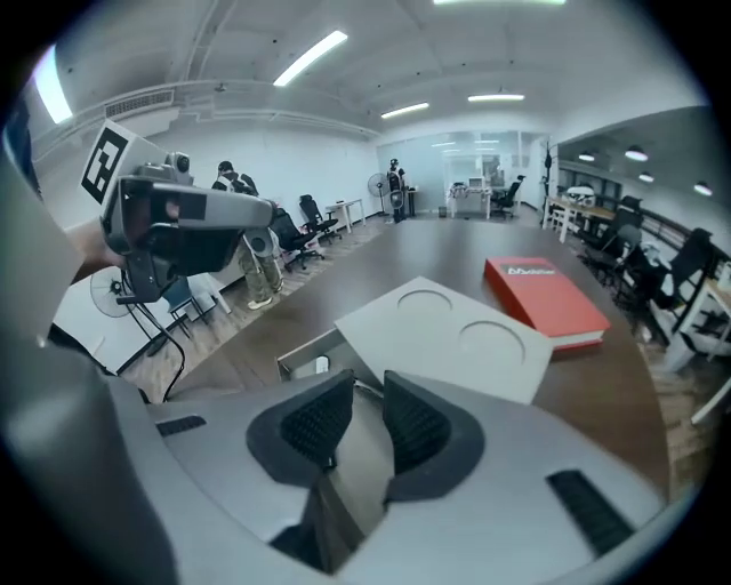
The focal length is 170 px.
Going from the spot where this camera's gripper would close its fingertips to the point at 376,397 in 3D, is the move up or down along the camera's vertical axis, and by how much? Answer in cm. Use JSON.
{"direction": "down", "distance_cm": 7.4}

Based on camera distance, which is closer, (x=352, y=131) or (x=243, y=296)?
(x=243, y=296)

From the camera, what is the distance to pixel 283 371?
8.61 inches

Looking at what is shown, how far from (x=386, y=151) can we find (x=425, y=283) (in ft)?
20.055

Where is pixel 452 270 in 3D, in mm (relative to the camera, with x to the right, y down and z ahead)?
(215, -53, 414)

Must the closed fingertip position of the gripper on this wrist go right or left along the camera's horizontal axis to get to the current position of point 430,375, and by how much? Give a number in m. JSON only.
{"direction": "right", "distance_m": 0.068}

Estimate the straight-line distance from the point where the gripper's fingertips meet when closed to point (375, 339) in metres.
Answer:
0.102

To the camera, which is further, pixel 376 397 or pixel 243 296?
pixel 243 296

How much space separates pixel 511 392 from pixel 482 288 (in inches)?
10.19

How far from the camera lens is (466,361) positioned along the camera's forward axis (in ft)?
0.521

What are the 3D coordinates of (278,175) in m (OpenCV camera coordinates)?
(-1.884, -2.411, 2.968)

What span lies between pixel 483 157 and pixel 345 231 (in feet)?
13.931

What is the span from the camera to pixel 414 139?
3.949 metres

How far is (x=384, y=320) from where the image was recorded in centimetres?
23.5

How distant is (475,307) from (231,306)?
2969 millimetres

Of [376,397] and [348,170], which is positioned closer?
[376,397]

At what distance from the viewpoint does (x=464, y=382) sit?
0.141 m

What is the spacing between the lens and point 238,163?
2314mm

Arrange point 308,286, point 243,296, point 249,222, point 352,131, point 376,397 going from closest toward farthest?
point 249,222, point 376,397, point 308,286, point 243,296, point 352,131

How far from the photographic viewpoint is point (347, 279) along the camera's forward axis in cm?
45.8

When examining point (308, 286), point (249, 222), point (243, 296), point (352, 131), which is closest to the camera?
point (249, 222)

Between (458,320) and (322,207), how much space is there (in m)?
4.554

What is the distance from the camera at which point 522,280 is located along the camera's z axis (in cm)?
26.6

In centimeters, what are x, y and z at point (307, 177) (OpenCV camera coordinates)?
(-142.1, -265.5, 350.4)

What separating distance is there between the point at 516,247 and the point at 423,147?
5.371m

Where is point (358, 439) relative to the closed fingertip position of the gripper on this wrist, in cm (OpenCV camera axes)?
(-0.4, 10.3, 4.2)

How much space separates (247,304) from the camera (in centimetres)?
216.2
